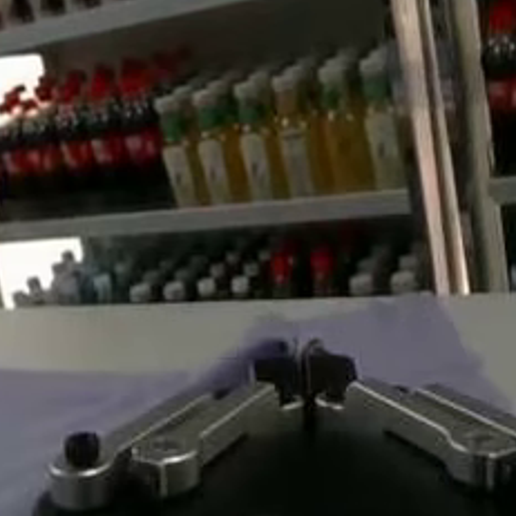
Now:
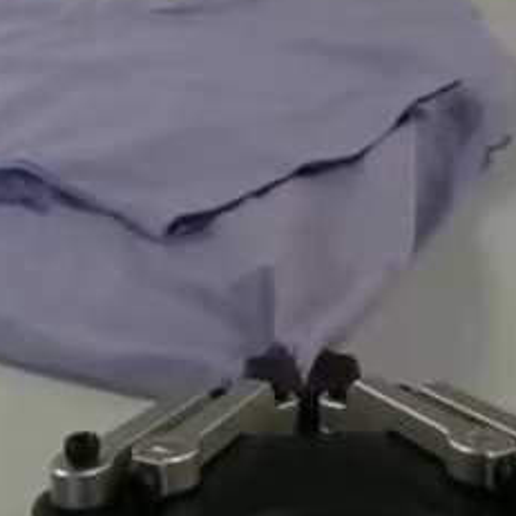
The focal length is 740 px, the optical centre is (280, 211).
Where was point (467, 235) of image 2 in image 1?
out of view
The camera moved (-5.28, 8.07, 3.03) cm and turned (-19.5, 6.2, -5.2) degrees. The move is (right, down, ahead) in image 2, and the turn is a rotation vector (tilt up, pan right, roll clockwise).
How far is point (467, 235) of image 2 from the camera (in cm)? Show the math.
Match in image 1: out of view, so can't triangulate
Depth ≈ 28.8 cm
